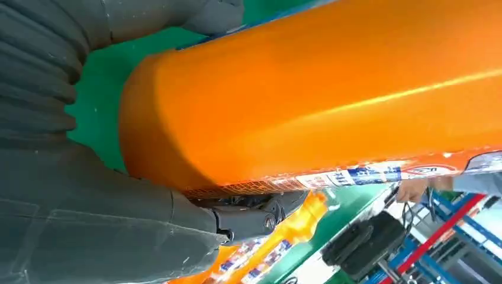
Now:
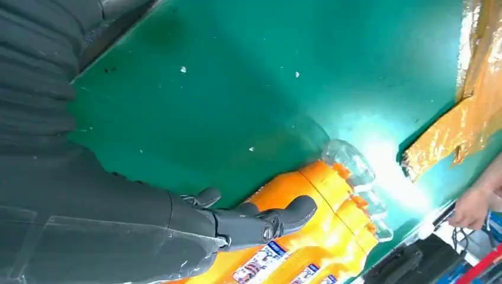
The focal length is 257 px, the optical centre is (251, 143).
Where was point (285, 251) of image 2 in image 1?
hidden
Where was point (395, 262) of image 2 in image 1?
[350, 236]
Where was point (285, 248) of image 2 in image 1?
hidden
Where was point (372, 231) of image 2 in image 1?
[322, 201]
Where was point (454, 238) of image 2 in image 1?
[404, 215]
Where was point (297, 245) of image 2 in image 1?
hidden
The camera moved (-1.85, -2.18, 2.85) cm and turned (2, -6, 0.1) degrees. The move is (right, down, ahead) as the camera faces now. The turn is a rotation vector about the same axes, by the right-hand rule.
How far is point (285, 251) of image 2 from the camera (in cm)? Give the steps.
Match in image 1: hidden, so can't triangulate
Depth ≈ 25.1 cm
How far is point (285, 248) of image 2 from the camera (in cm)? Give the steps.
Match in image 1: hidden, so can't triangulate
Depth ≈ 24.9 cm
